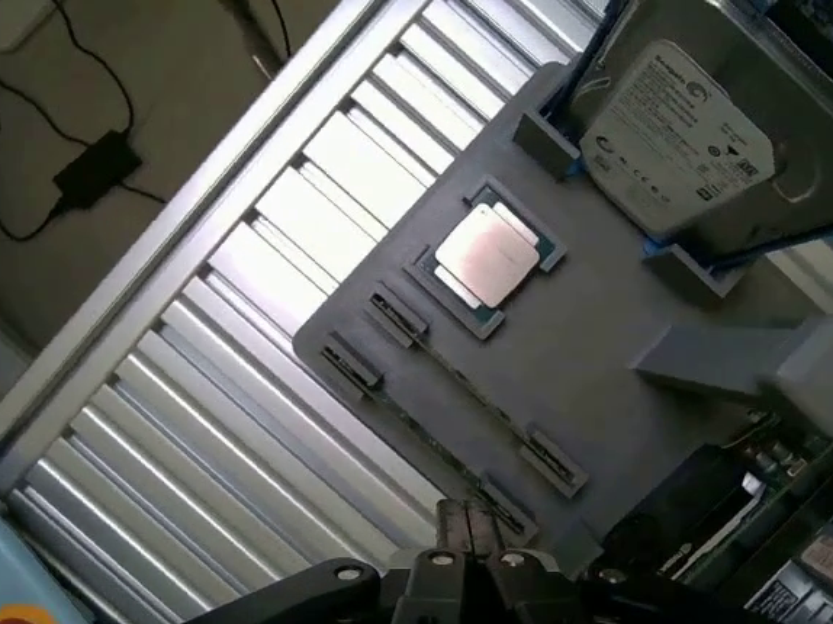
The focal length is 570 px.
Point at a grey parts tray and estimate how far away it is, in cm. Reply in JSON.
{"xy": [514, 402], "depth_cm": 30.2}
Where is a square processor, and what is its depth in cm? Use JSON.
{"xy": [488, 257], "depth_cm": 28.6}
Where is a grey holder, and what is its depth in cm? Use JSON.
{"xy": [814, 373], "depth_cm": 16.4}
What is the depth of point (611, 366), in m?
0.30
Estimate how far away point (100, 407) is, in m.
0.32
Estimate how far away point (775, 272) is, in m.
0.30
